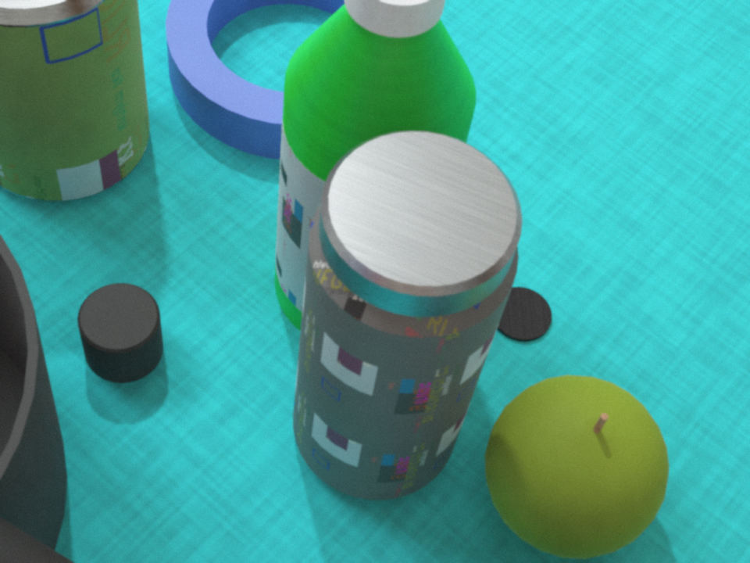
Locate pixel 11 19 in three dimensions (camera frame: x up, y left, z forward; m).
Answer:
(0.089, 0.123, 0.410)

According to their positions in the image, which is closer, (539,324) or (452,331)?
(452,331)

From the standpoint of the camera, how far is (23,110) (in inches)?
17.63

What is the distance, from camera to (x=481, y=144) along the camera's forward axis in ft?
1.771

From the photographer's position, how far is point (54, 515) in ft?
1.350

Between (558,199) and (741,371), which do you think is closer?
(741,371)

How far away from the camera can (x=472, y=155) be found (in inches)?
13.73

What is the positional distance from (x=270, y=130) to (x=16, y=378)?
14.5 cm

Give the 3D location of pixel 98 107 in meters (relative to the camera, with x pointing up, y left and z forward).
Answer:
(0.066, 0.105, 0.460)

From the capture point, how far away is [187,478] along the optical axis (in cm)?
44.2

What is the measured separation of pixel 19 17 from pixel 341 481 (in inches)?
7.68

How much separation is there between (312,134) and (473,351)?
0.085m

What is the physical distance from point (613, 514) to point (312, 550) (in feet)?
0.355

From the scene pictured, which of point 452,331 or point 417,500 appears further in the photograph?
point 417,500

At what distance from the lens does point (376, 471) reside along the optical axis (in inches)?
16.39

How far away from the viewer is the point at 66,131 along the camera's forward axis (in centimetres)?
46.1

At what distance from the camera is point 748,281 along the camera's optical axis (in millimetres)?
514
